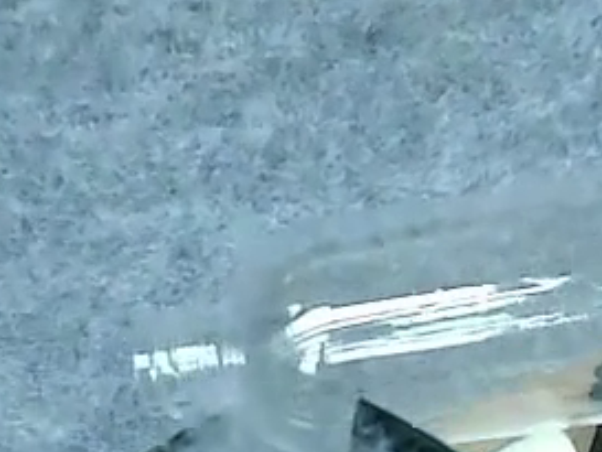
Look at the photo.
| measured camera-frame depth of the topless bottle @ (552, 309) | 19.1 cm |
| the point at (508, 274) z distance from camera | 18.8 cm |
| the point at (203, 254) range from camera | 18.7 cm |
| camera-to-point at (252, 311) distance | 19.2 cm |
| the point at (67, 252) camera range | 18.7 cm |
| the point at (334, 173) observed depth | 18.0 cm |
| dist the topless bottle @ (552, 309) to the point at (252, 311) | 5.8 cm |
